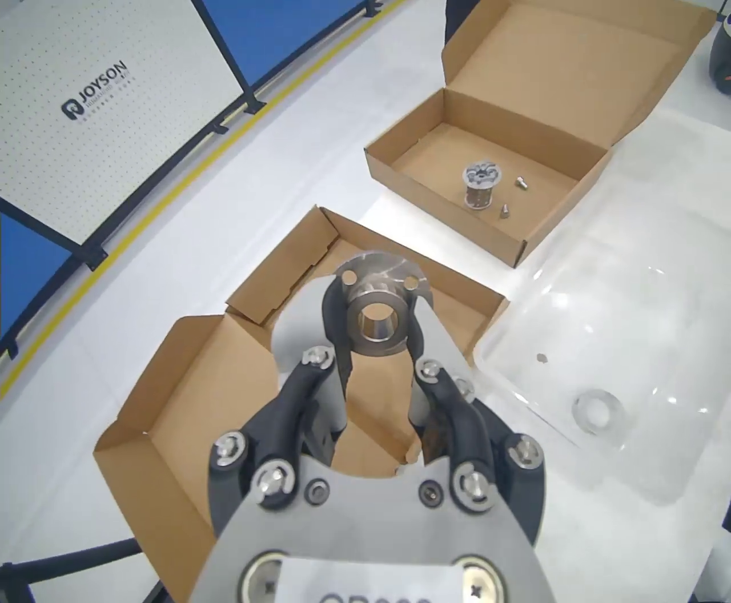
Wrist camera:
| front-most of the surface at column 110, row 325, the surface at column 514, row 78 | The surface at column 514, row 78. |
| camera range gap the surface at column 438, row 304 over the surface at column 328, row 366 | 11.8 inches. |
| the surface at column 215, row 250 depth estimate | 54.8 inches. |
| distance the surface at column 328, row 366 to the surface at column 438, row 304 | 12.7 inches. |
